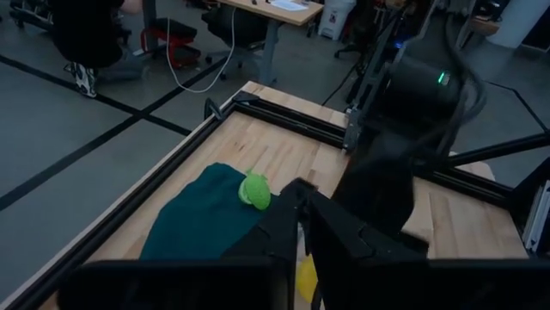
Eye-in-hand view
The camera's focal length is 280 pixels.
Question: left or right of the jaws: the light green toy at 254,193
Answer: Easy: left.

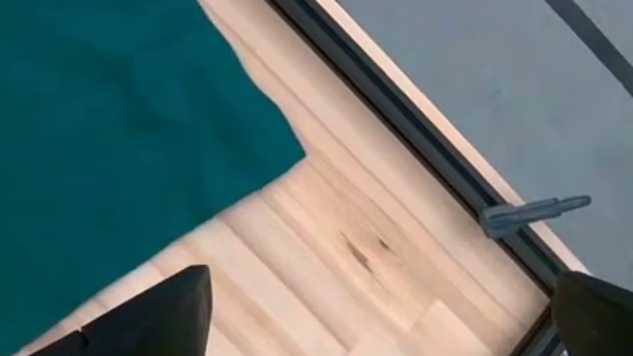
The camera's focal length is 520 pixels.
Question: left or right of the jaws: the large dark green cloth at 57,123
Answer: Easy: left.

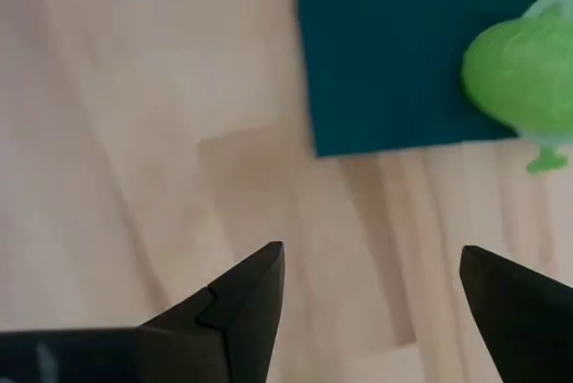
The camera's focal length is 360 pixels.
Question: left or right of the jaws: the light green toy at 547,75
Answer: Easy: right.

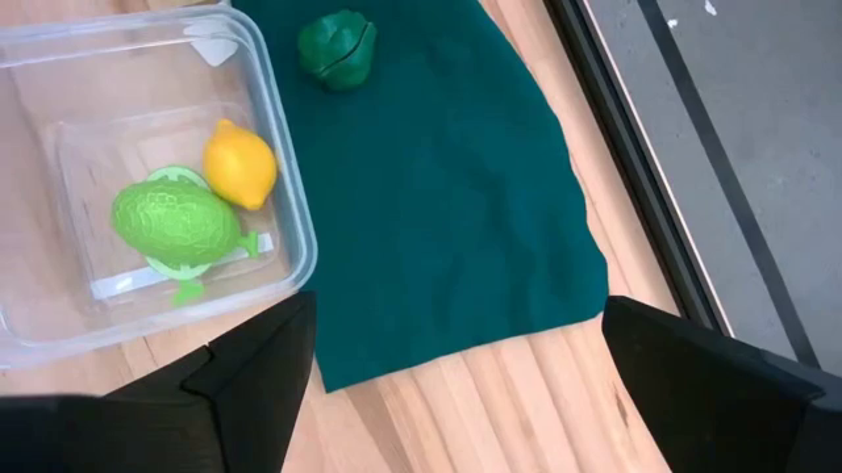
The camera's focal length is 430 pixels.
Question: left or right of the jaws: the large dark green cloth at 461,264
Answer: Easy: right.

